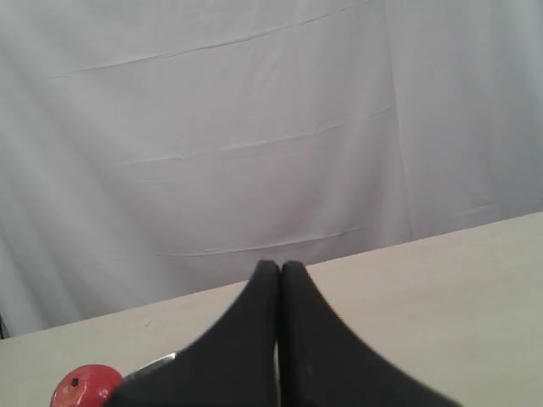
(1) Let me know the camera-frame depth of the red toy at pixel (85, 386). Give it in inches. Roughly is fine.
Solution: 18in.
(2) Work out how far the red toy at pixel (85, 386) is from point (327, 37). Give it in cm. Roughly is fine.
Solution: 78cm.
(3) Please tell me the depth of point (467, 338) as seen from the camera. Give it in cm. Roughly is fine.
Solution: 44cm.
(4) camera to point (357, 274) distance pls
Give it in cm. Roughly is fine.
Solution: 64cm.
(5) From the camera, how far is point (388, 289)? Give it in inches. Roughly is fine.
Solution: 23in.
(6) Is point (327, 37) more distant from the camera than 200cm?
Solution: No.
